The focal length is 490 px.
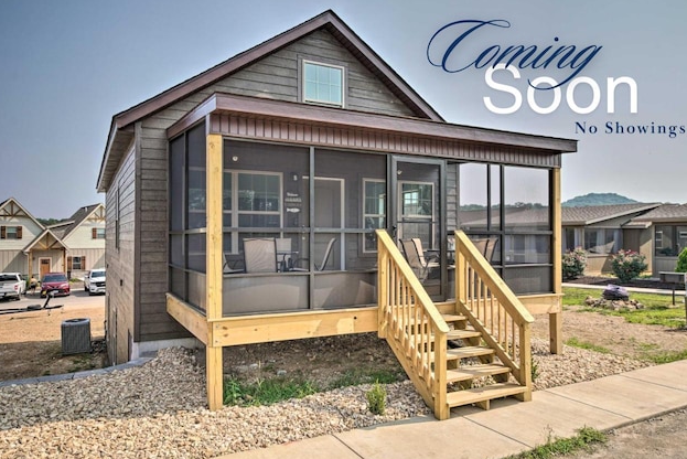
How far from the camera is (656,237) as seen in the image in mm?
23933

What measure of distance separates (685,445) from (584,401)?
4.13 ft

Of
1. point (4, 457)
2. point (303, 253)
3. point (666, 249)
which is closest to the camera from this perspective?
point (4, 457)

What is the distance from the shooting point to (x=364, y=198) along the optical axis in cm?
728

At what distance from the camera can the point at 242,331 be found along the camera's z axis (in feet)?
18.3

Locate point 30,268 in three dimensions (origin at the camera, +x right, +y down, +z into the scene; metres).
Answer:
(-22.55, 2.82, 35.37)

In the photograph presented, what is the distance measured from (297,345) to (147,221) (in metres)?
3.19

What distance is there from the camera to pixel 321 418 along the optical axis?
16.7ft

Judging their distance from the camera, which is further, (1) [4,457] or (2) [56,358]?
(2) [56,358]

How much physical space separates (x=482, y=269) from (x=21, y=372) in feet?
32.1

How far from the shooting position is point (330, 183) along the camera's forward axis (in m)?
9.06

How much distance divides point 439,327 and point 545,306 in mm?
3540

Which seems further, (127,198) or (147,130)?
(127,198)

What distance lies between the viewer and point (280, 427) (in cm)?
484

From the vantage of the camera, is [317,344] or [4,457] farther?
[317,344]

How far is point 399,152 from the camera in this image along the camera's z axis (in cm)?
681

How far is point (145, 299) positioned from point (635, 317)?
37.1 ft

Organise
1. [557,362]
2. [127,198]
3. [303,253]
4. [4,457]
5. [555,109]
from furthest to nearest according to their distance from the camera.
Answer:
[555,109], [127,198], [557,362], [303,253], [4,457]

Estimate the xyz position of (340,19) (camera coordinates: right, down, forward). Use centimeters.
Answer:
(-7, -408, 960)

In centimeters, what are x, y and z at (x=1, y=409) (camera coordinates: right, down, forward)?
(-361, 190, 518)

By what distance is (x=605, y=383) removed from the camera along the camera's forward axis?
660 cm

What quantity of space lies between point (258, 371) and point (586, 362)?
498cm

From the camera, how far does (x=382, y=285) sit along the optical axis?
20.9 feet
